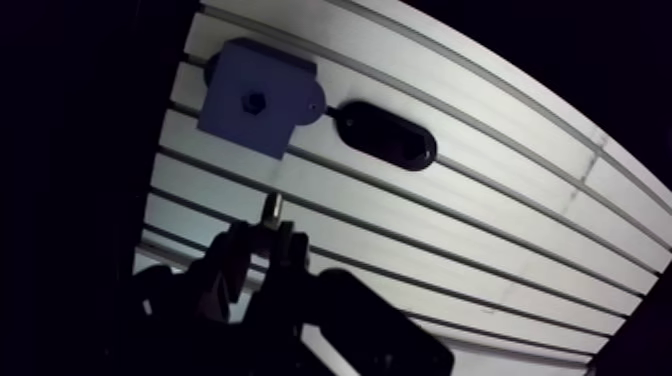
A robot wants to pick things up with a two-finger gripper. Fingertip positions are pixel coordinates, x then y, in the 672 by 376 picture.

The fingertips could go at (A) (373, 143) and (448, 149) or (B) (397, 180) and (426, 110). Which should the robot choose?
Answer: B

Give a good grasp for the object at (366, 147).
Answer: [[372, 165], [402, 105]]

